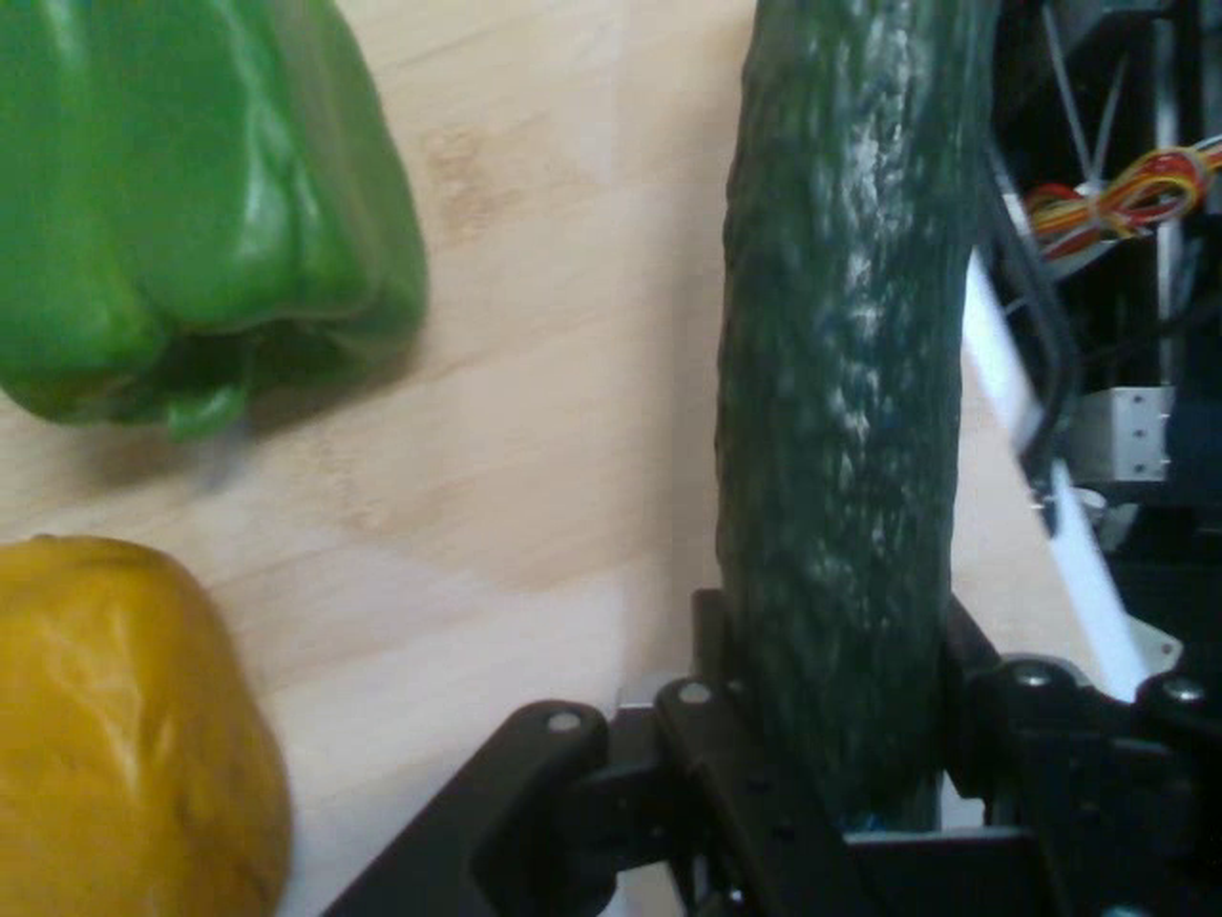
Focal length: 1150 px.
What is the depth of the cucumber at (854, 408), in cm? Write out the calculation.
Real span ≈ 3.1 cm
Edges: (719, 398), (957, 416)
Span in pixels = √((957 - 719)² + (416 - 398)²) = 239 px
Depth = focal length × real span / span in pixels = 1150 × 3.1 / 239 = 14.9 cm
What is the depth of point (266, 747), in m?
0.22
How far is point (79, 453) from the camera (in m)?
0.23
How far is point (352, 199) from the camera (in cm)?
19.4
